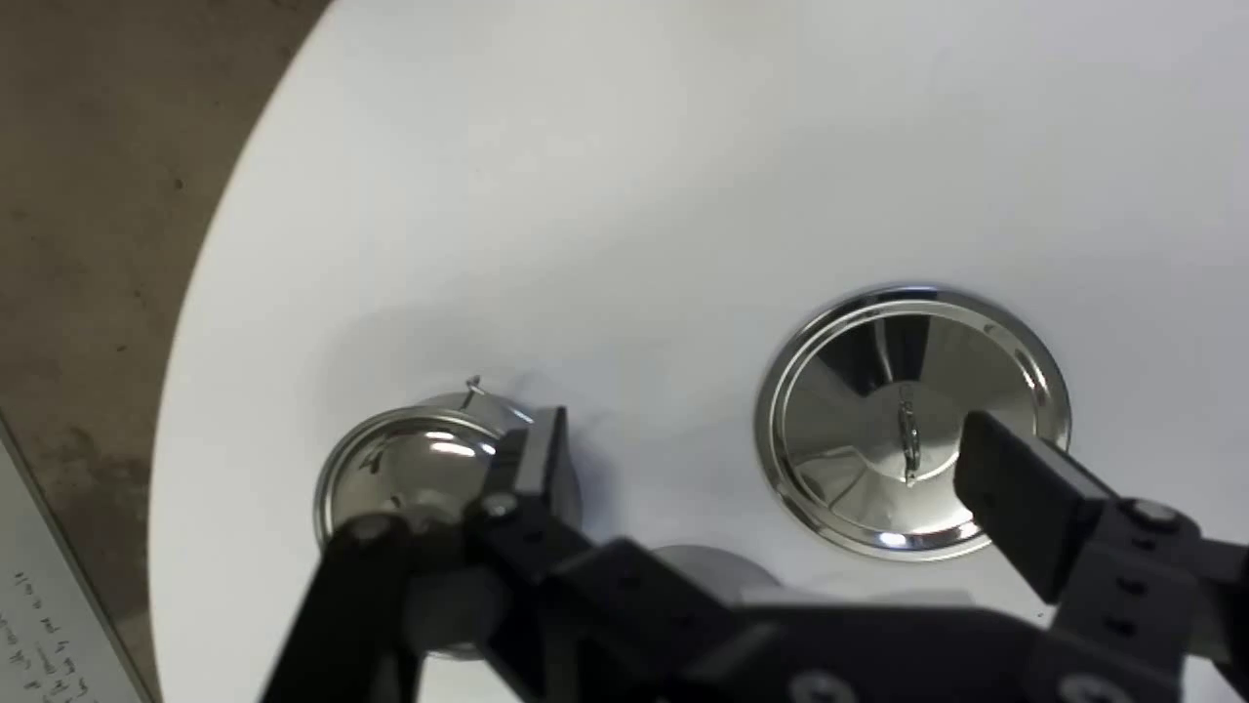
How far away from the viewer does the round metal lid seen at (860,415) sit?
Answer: 0.251 metres
